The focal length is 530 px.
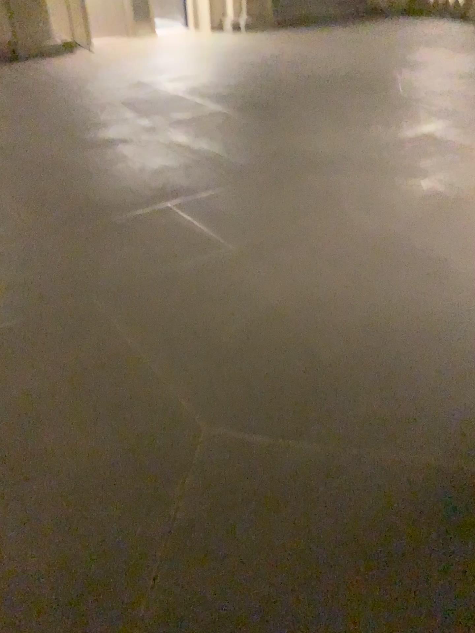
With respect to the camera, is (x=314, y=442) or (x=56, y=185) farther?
(x=56, y=185)

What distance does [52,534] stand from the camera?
142cm

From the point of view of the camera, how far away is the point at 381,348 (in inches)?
79.8

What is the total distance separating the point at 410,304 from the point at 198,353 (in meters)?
0.95

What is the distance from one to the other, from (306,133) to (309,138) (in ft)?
0.48

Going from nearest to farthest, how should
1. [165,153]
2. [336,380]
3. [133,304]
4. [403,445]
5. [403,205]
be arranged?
1. [403,445]
2. [336,380]
3. [133,304]
4. [403,205]
5. [165,153]

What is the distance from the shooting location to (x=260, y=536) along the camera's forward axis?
1391 mm

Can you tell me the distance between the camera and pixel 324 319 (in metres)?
2.20

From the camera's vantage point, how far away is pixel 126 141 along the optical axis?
14.4ft

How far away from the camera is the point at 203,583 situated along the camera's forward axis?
129 cm

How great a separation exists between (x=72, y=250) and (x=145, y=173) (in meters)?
1.15

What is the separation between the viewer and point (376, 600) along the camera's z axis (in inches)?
49.0

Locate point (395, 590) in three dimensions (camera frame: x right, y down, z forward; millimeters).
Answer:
(382, 674, 1264)

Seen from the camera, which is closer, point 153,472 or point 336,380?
point 153,472

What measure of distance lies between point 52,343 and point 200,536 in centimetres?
108

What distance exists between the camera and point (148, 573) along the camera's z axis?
1321 millimetres

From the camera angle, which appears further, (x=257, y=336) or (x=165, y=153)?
(x=165, y=153)

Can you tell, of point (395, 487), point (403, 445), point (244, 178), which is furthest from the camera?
point (244, 178)

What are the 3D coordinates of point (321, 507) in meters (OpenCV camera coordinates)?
(0.24, 0.54, 1.46)

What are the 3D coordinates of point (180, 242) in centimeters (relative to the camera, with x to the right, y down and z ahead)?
(-30, -36, 282)

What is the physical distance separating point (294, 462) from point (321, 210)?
186 cm

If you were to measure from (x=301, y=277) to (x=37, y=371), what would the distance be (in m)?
1.23

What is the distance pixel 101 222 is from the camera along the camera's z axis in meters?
3.06
